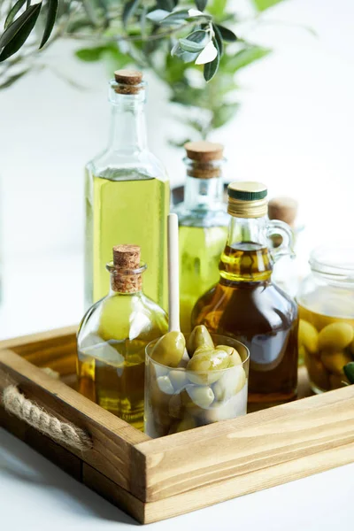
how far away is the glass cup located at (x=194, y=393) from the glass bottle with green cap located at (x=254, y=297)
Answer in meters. 0.115 m
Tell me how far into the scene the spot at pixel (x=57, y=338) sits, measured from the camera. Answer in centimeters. 103.9 cm
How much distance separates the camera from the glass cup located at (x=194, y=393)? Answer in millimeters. 875 mm
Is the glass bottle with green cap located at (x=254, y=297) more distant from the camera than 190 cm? No
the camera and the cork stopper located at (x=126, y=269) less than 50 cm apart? No
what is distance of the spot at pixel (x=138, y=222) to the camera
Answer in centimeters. 100.5 cm
